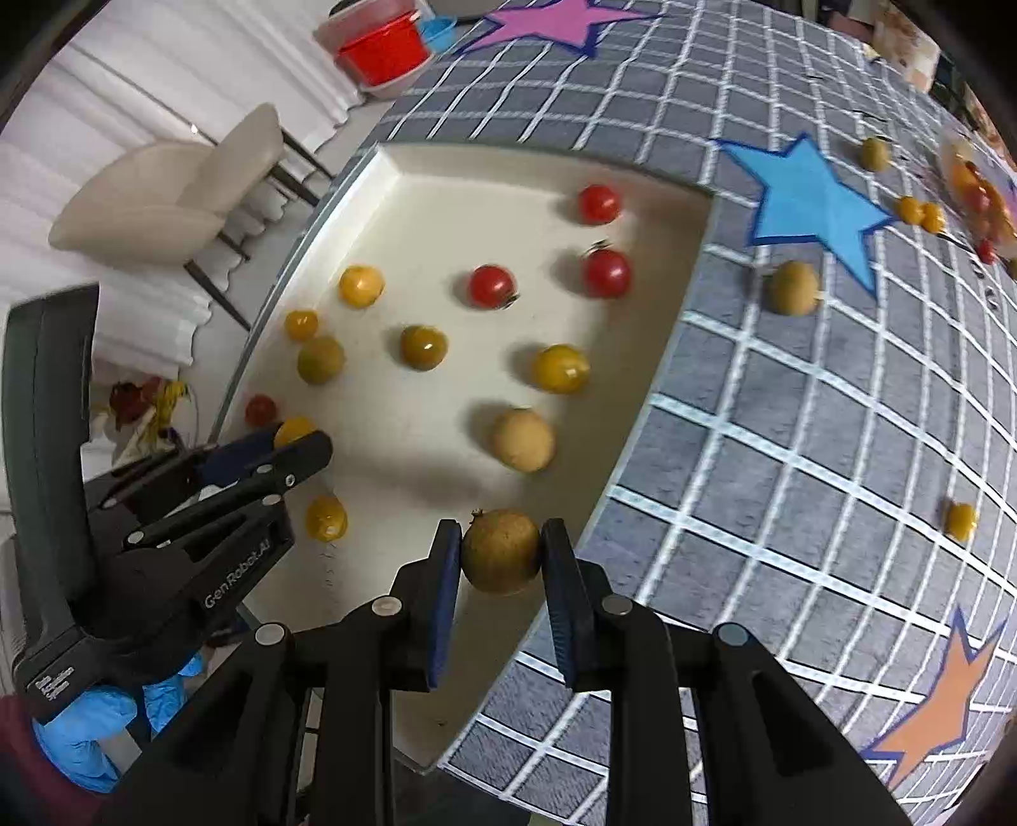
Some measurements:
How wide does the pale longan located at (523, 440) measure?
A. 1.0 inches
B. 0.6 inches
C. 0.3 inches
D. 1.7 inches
A. 1.0 inches
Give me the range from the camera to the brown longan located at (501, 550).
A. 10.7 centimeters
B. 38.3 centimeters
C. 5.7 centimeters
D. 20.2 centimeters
A. 10.7 centimeters
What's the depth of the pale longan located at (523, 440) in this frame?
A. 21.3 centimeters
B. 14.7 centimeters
B. 14.7 centimeters
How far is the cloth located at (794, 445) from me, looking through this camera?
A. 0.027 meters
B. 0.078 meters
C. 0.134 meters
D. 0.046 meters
C. 0.134 meters
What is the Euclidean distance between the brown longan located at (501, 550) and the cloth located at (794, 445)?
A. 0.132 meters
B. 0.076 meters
A. 0.132 meters
